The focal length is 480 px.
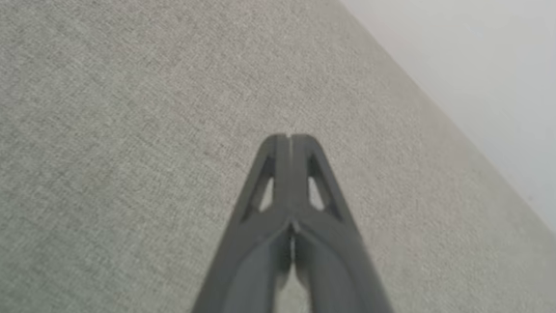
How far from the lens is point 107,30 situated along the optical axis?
0.749ft

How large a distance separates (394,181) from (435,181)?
0.219ft

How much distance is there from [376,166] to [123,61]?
0.602 ft

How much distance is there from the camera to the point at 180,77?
24.6 cm

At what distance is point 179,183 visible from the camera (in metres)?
0.22

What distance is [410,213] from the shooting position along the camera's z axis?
1.080 ft

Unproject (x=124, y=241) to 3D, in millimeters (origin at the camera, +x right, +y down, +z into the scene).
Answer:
(-59, 32, 193)

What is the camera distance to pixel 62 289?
0.17 meters

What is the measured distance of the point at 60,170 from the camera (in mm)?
187

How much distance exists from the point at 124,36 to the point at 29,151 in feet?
0.26

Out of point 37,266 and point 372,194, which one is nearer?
point 37,266

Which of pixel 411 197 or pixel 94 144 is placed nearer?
pixel 94 144

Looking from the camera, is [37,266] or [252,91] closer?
[37,266]

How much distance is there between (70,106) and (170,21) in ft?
0.29

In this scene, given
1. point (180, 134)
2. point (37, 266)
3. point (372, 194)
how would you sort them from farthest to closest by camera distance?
point (372, 194) → point (180, 134) → point (37, 266)

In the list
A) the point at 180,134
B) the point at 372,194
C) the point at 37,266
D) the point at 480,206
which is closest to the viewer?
the point at 37,266

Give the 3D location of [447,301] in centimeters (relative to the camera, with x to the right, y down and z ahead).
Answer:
(10.6, 9.0, 31.1)

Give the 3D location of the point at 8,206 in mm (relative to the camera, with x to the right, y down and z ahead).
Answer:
(-93, 17, 172)

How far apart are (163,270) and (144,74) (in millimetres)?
92

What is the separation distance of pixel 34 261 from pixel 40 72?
75 mm

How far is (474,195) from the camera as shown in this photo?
0.43m

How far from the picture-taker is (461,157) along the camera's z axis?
0.46m

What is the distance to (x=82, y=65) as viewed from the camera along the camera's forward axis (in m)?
0.21
